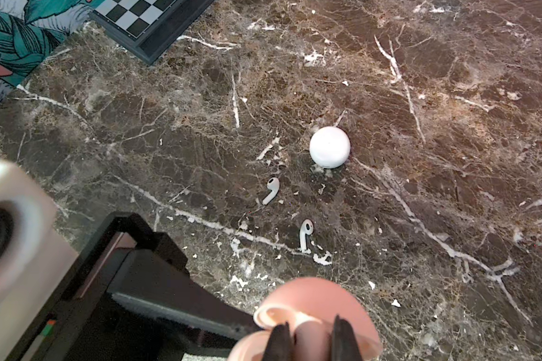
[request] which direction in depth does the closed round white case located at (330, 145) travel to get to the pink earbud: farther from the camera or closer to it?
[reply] closer
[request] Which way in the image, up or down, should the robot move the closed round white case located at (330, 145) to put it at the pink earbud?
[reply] down
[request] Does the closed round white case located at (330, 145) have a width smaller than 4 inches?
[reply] yes
